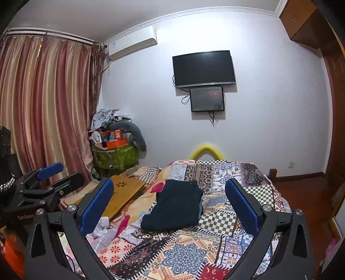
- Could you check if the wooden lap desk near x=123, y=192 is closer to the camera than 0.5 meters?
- No
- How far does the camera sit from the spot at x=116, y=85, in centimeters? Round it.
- 191 centimeters
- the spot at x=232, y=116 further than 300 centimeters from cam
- No
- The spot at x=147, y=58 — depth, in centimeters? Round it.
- 163 centimeters
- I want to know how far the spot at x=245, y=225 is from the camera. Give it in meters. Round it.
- 0.07 meters
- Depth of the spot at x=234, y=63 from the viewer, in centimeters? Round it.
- 126 centimeters
